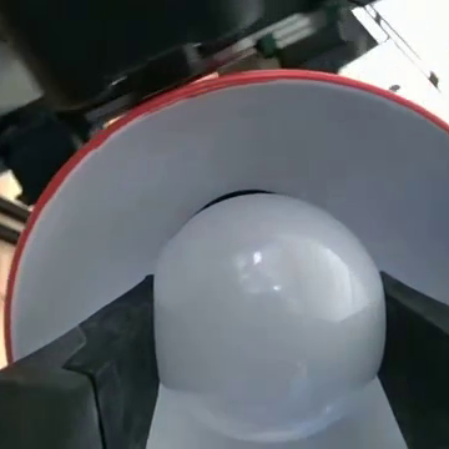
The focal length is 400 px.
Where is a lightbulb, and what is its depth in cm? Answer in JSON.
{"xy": [267, 309], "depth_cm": 7.6}
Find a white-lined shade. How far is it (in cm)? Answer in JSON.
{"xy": [263, 162], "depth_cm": 9.8}
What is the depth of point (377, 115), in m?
0.092
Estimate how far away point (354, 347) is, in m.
0.079
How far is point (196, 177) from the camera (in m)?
0.099
